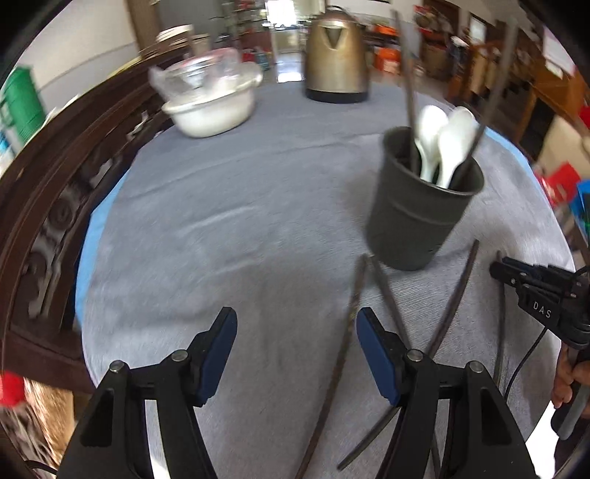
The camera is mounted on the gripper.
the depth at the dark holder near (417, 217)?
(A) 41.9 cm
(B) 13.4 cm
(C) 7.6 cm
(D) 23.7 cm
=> B
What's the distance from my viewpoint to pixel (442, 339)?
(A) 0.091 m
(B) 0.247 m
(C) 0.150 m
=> C
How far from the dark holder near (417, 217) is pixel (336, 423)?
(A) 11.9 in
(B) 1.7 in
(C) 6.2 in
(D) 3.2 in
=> C
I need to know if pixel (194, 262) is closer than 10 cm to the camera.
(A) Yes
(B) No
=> B
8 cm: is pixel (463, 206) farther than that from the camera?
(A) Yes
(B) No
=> A
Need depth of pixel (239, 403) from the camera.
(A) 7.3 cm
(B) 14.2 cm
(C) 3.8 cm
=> B
